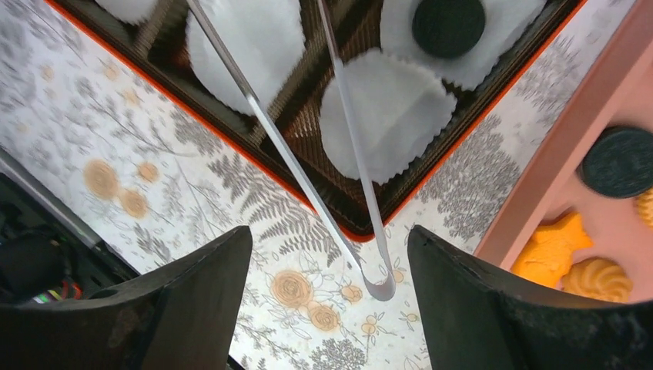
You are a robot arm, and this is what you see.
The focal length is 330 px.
1. A crop window starts centred on the image; to move it farther from the pink tray near <613, 98>, should it slide right or left? Return JSON.
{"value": "left"}
2. Suppose two copies of the pink tray near <613, 98> slid sideways at the same speed in opposite directions. Which way, left or right, is the one that exits the photo last going? Return JSON.
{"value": "left"}
